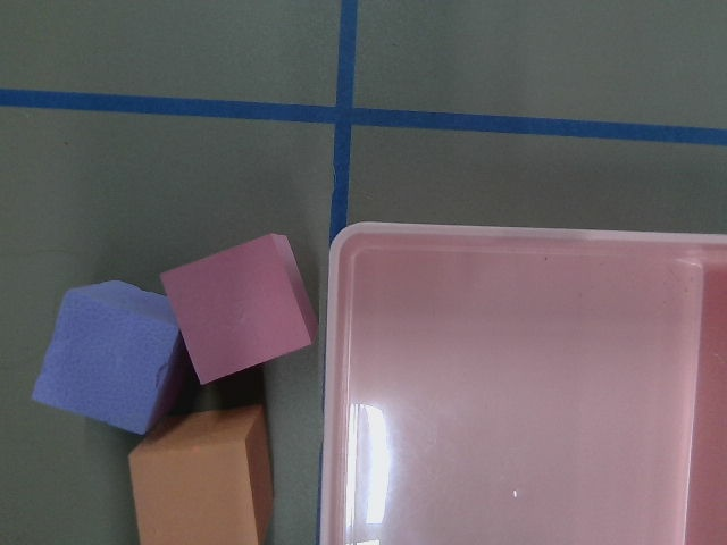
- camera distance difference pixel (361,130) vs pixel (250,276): 0.06 m
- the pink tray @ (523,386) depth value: 0.32 m
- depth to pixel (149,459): 0.26 m
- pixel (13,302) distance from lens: 0.32 m
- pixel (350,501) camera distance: 0.32 m
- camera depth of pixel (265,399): 0.32 m
